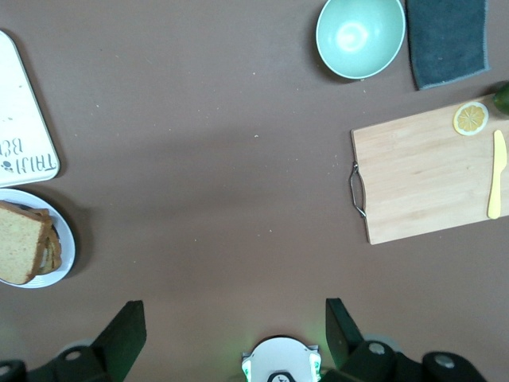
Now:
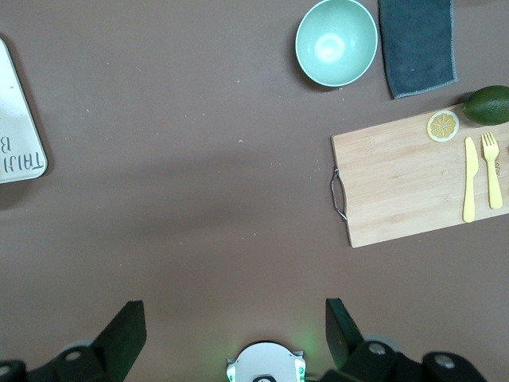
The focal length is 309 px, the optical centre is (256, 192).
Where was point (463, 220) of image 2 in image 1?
[487, 217]
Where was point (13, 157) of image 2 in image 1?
[25, 158]
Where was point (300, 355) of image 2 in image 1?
[315, 349]
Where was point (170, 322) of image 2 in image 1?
[185, 317]
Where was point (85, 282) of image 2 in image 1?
[100, 279]
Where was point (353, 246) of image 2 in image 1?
[371, 243]
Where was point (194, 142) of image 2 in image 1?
[208, 137]
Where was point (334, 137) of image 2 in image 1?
[354, 131]
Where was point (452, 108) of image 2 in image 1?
[481, 99]
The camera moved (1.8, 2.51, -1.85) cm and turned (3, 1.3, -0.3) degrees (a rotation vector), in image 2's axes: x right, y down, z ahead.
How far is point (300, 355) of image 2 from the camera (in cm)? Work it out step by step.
Same point in image 1: (315, 349)
Lens distortion: small
Corrected for the turn = (315, 349) rotated by (-3, -1.3, 0.3) degrees = (308, 370)
Shift in y = 370 - 355 = 15 px
Pixels from centre = 370 - 192 = 178 px
Depth = (focal length × move down - pixels from centre × move ahead) / shift = (309 × 2.51 - 178 × (-1.85)) / 15 = (775.59 - (-329.3)) / 15 = 1104.89 / 15 = 73.7 cm
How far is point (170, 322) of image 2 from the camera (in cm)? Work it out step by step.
Same point in image 1: (185, 317)
Lens distortion: small
Corrected for the turn = (185, 317) rotated by (-3, -1.3, 0.3) degrees = (175, 337)
Shift in y = 337 - 322 = 15 px
Pixels from centre = 337 - 192 = 145 px
Depth = (focal length × move down - pixels from centre × move ahead) / shift = (309 × 2.51 - 145 × (-1.85)) / 15 = (775.59 - (-268.25)) / 15 = 1043.84 / 15 = 69.6 cm
